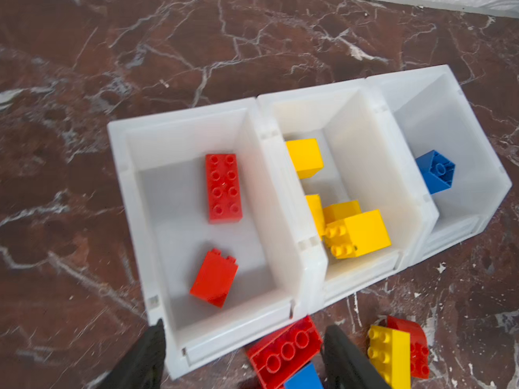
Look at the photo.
Prompt: Suppose the lens faces north horizontally: is the binned yellow brick located at column 357, row 236 more to the west or east of the image centre?
Response: east

Prompt: Assuming the lens faces north, is the red lego located at column 223, row 182 west or east of the binned yellow brick located at column 357, row 236?
Response: west

